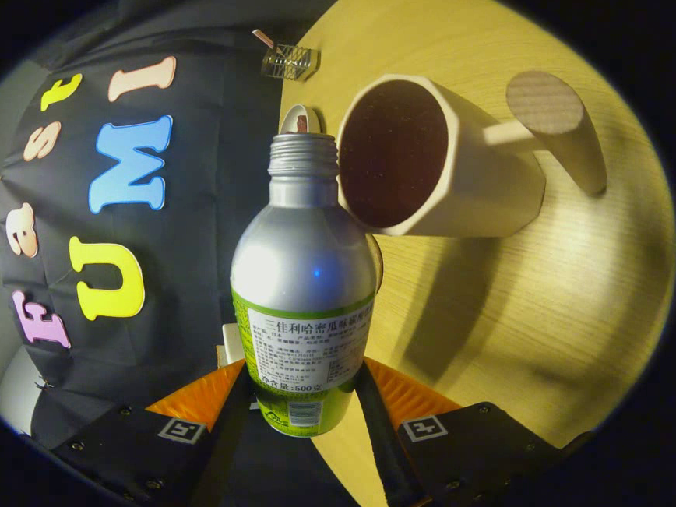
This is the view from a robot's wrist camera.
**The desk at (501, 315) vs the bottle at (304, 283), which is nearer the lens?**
bottle

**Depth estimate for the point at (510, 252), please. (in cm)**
16.2

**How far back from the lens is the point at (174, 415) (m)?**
0.069

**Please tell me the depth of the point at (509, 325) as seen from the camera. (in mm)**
159

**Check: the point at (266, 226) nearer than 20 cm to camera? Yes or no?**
Yes.

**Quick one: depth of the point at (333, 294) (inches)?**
3.5

